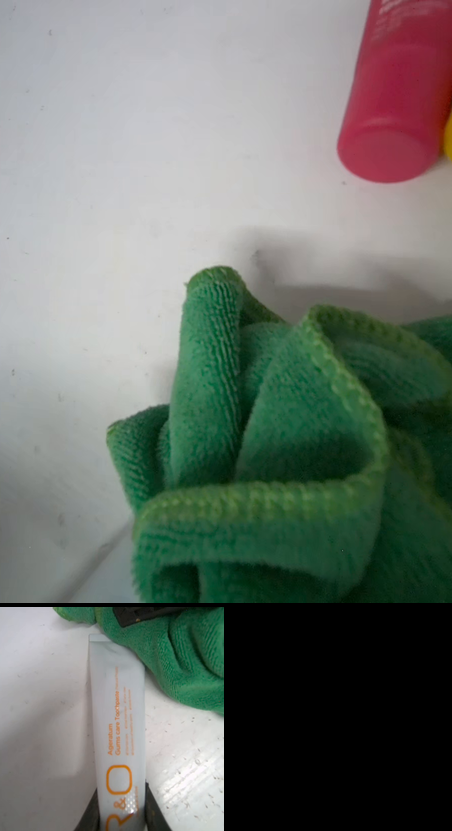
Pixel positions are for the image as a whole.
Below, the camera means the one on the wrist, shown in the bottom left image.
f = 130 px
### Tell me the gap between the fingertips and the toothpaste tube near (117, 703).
0.060 meters

